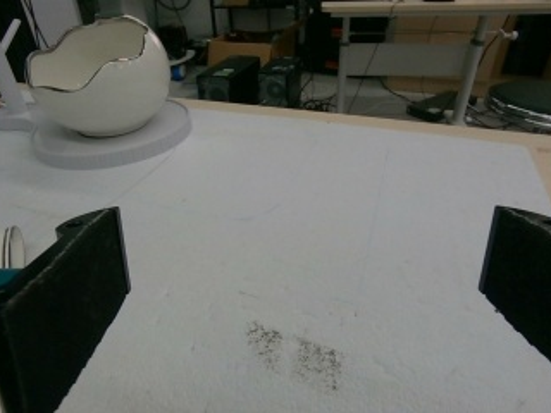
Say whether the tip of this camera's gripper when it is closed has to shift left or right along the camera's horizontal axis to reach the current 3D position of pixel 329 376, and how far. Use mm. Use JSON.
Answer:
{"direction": "right", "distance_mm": 20}

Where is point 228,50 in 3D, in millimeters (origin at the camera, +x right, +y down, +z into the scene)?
(-318, -1045, 2491)

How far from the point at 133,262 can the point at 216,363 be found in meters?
0.10

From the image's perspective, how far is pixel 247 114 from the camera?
0.45 m

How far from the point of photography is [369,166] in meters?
0.34

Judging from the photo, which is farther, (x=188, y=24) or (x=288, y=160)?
(x=188, y=24)

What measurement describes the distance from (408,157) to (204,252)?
21.3 centimetres

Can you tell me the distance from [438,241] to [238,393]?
16.2 centimetres

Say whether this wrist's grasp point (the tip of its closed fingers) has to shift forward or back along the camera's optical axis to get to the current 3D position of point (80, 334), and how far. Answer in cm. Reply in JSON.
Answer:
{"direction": "back", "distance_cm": 4.4}

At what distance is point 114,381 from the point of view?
0.17 m

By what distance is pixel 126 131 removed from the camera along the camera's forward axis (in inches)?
14.79

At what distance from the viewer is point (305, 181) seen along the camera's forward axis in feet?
1.05

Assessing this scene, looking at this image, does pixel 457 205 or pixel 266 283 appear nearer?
pixel 266 283

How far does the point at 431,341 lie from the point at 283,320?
0.246 ft

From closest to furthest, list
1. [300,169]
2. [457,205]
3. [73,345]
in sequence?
[73,345], [457,205], [300,169]

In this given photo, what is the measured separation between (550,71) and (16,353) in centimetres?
252.2

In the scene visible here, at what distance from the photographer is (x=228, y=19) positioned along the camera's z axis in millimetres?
3128

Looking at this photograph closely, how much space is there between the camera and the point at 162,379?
0.17 m

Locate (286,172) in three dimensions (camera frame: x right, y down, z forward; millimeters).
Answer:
(10, -30, 333)

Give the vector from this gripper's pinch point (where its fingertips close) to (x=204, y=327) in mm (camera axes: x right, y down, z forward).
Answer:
(-43, 58, 84)

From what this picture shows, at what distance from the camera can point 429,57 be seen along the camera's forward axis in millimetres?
1815

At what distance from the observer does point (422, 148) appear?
1.198 ft

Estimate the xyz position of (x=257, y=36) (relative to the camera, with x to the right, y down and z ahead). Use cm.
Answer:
(-13.2, -122.8, 269.5)

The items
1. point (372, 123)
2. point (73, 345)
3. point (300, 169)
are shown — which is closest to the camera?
point (73, 345)

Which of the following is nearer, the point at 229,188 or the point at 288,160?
the point at 229,188

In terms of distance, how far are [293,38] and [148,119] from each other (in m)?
2.64

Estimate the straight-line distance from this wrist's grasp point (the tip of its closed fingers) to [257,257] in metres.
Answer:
0.13
